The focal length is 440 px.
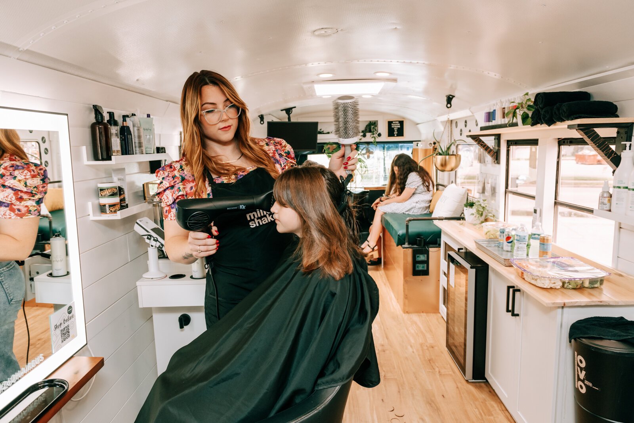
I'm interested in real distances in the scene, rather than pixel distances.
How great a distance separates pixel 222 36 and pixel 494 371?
247 cm

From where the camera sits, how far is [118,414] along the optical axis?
2.42 meters

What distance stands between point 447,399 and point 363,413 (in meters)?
0.54

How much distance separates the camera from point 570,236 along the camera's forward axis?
2951mm

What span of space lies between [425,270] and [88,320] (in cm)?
292

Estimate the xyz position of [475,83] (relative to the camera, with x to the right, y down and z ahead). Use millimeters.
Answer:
(1192, -961, 3295)

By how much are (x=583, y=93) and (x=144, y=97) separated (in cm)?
251

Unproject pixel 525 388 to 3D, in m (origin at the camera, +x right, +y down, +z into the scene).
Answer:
(1.06, 0.90, 2.24)

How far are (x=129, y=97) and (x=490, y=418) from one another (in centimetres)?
277

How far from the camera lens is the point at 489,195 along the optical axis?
174 inches

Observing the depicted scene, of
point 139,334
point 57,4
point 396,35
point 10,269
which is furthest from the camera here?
point 139,334

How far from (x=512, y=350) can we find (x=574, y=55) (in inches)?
60.8

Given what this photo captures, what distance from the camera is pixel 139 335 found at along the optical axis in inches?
107

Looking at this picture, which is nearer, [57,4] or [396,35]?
[57,4]

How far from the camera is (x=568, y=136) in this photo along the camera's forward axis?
110 inches

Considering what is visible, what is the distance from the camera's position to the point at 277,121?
5.48 metres

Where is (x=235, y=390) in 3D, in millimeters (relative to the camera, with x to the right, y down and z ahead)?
(-267, 582, 1430)

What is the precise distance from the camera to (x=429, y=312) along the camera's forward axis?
427 cm

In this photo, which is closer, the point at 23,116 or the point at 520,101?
the point at 23,116

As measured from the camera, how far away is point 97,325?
2.19 metres

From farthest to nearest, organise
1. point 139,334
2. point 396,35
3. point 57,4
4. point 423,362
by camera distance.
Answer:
point 423,362 > point 139,334 > point 396,35 > point 57,4

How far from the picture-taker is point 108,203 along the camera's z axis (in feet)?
7.08

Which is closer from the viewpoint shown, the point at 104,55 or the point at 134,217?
the point at 104,55
